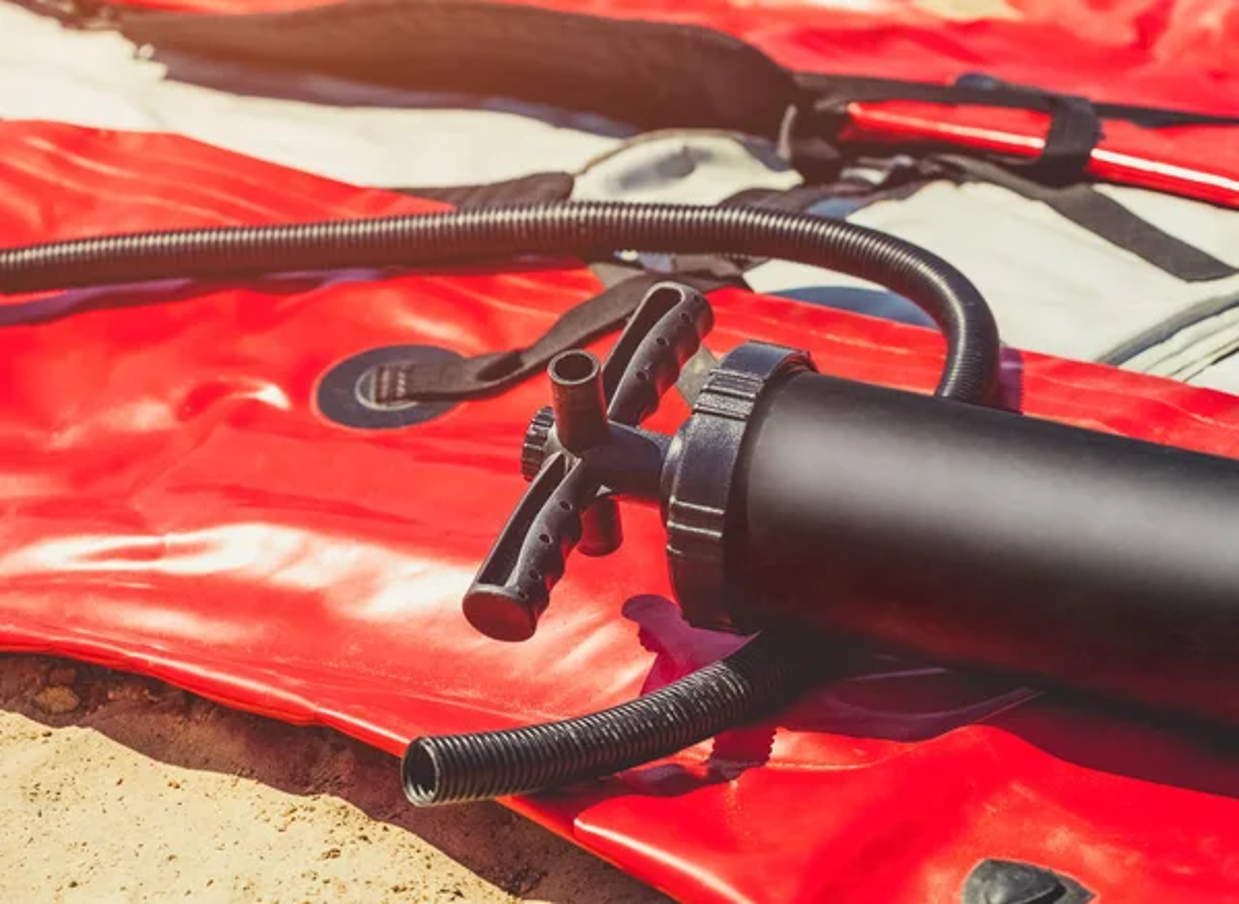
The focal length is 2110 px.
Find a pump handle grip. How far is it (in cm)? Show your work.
Location: (581, 461)
Endpoints: (486, 634), (676, 283)
Span in pixels = √((676 − 486)² + (634 − 283)²) = 399 px
True span ≈ 19.0 cm
Distance from the camera = focal length × true span ÷ span in pixels = 2110 × 19.0 ÷ 399 = 100.5 cm
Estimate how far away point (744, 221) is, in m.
1.32
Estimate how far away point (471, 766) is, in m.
0.97
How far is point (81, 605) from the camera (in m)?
1.15
